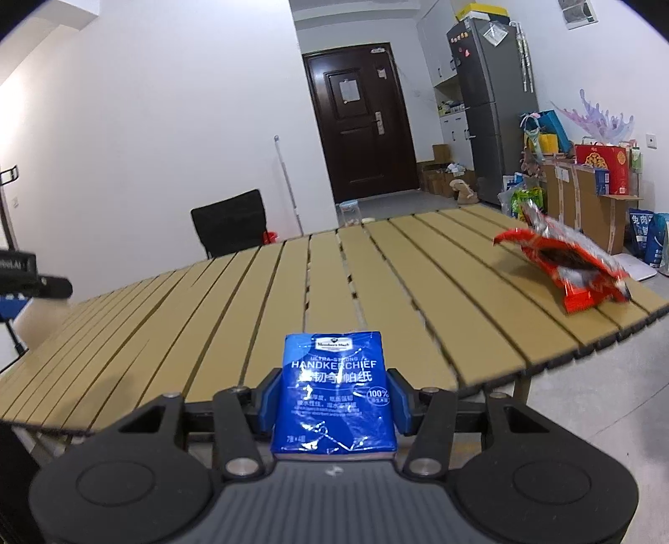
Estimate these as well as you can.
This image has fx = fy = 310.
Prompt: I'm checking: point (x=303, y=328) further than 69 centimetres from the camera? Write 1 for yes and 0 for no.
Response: 0

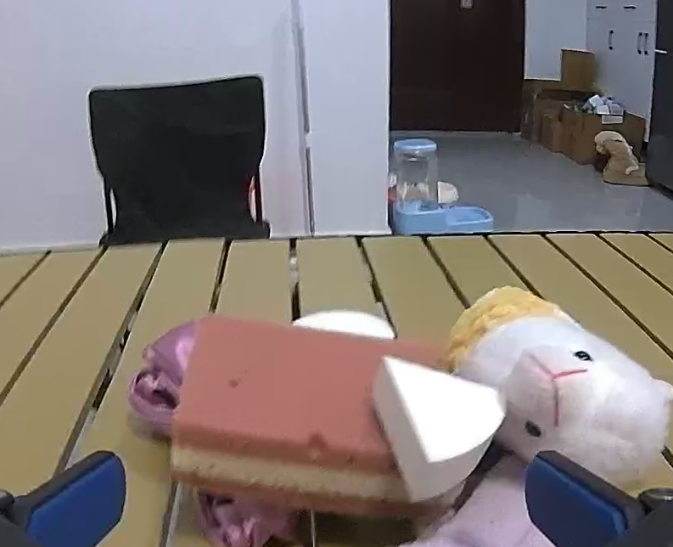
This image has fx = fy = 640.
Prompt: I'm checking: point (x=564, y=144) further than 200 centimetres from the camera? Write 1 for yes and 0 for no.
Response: 1

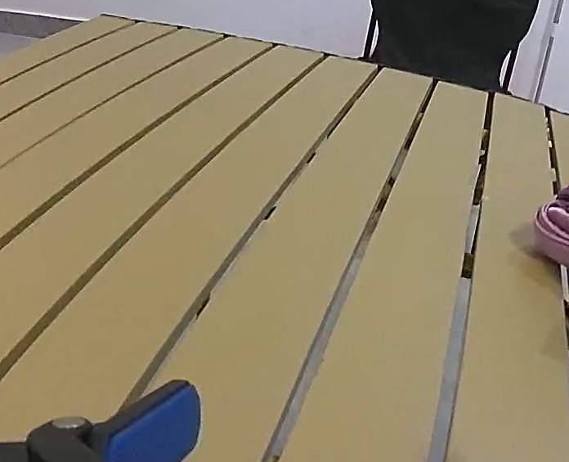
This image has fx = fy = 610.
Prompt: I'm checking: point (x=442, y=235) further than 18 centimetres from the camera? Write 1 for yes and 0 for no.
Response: 1

